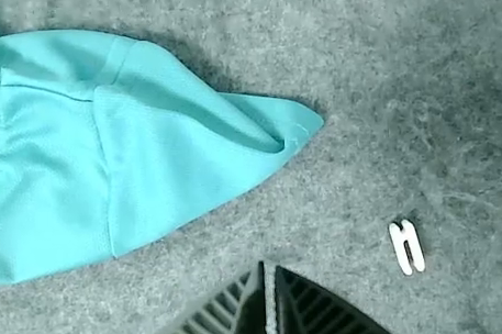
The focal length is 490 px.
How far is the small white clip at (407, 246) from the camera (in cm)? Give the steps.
Real size: about 1.9 cm
Edge pixels: (400, 222), (414, 268)
Apparent size = sqrt((414 - 400)^2 + (268 - 222)^2) = 48 px
Distance = focal length * real size / apparent size = 490 * 1.9 / 48 = 19.4 cm
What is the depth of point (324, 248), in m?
0.202
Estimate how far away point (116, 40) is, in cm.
19.2
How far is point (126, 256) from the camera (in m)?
0.211
